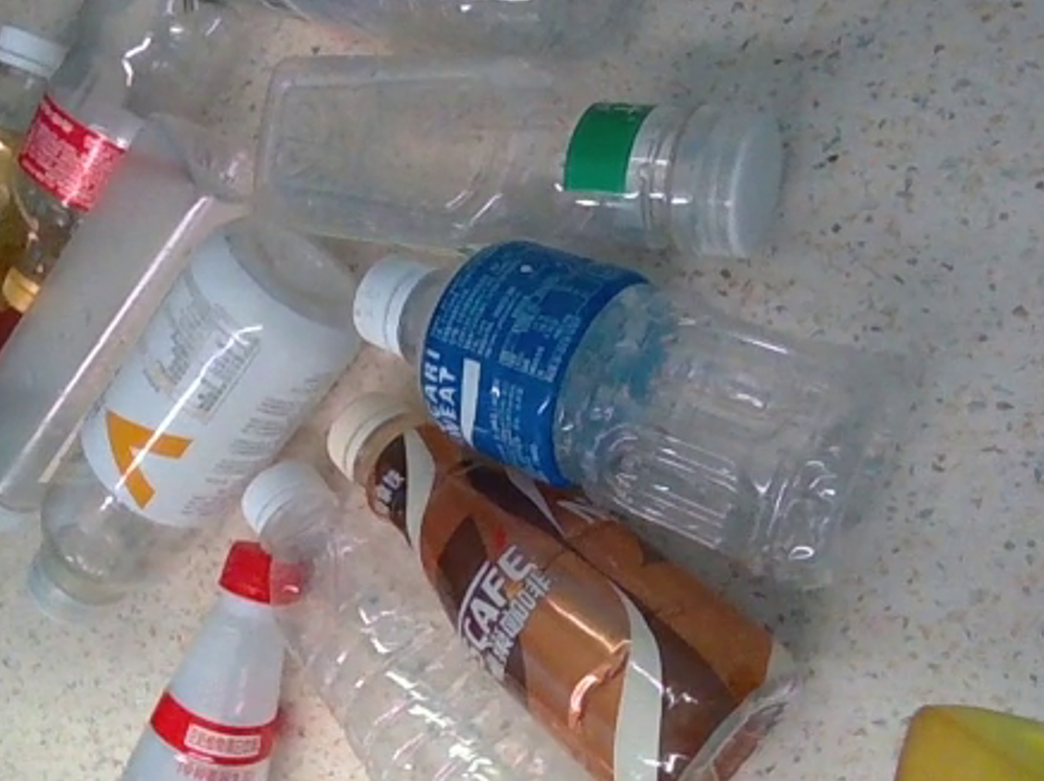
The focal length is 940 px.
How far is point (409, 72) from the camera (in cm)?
28.4
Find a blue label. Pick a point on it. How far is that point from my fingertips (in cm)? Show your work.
Where the fingertips would meet: pixel (440, 758), depth ~ 9.3 cm
Blue label: pixel (522, 304), depth ~ 25.1 cm
Ahead = object depth - fingertip depth = 25.1 - 9.3 = 15.8 cm
Right of the fingertips ~ 2.4 cm
Down from the fingertips ~ -6.3 cm
Distance = sqrt(ahead**2 + right**2 + down**2) = sqrt(15.8**2 + 2.4**2 + (-6.3)**2) = 17.2 cm
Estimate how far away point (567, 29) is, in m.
0.280
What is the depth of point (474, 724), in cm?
28.9
